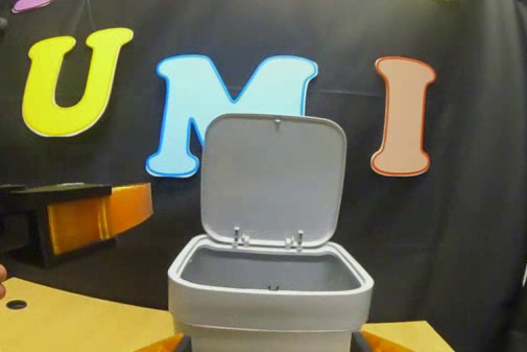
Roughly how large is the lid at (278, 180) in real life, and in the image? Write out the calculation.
True span ~ 19.3 cm
Edge pixels: (202, 177), (342, 184)
Span in pixels = sqrt((342 - 202)**2 + (184 - 177)**2) = 140 px
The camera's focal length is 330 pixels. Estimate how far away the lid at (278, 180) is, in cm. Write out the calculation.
Depth = focal length * true span / span in pixels = 330 * 19.3 / 140 = 45.5 cm
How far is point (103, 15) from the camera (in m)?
0.637
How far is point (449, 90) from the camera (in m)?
0.675
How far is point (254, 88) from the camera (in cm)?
65.1
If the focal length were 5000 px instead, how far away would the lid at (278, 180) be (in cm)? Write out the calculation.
Depth = focal length * true span / span in pixels = 5000 * 19.3 / 140 = 689.3 cm
